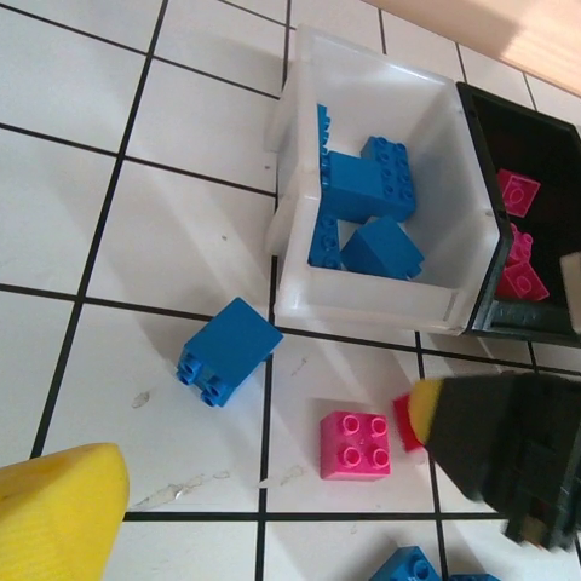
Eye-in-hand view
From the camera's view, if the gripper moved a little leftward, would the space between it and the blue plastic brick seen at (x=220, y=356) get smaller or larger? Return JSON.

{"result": "smaller"}

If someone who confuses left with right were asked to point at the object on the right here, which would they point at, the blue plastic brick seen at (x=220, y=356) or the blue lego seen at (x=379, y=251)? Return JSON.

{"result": "the blue plastic brick"}

